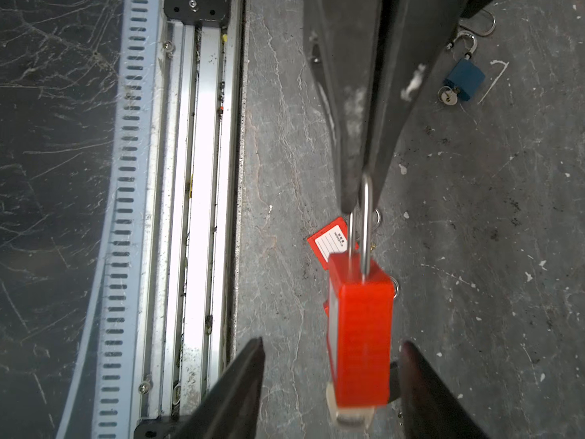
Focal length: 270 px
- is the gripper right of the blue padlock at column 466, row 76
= No.
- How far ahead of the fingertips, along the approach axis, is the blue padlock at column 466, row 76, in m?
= 0.295
